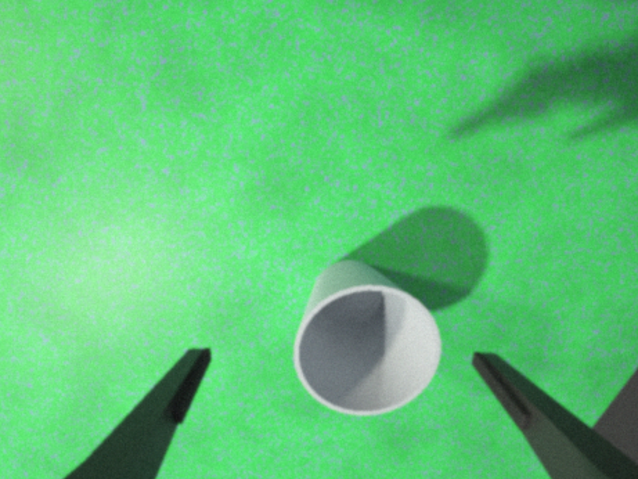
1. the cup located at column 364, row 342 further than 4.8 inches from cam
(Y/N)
Y
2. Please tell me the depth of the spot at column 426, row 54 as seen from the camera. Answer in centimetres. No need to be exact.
around 25 centimetres
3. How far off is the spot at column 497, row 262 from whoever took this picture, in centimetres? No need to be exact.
around 29 centimetres
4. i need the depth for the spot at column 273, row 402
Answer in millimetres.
around 314 millimetres
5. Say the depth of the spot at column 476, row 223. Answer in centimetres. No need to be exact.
around 28 centimetres
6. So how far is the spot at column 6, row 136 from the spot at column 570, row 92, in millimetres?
around 435 millimetres
